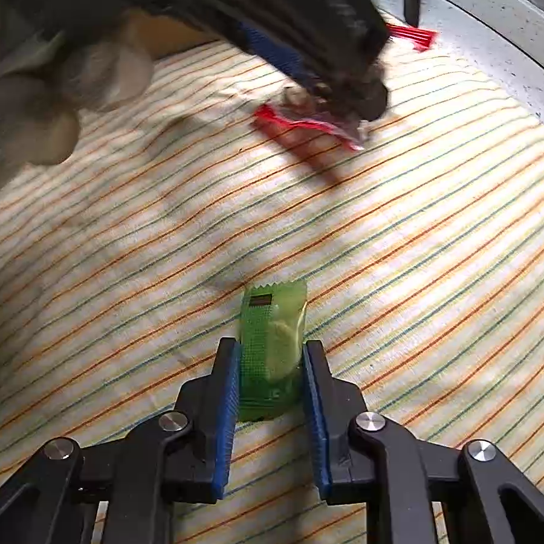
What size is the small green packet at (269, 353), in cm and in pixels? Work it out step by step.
True span ≈ 4.6 cm
Edge pixels: (266, 420), (274, 282)
Span in pixels = √((274 - 266)² + (420 - 282)²) = 138 px
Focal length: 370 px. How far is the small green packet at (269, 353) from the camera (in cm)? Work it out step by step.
Distance from the camera = focal length · true span / span in pixels = 370 · 4.6 / 138 = 12.3 cm
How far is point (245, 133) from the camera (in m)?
0.161
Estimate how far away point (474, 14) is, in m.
0.259
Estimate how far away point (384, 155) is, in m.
0.151
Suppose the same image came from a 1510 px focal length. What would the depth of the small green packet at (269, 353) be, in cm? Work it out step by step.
Distance from the camera = focal length · true span / span in pixels = 1510 · 4.6 / 138 = 50.3 cm
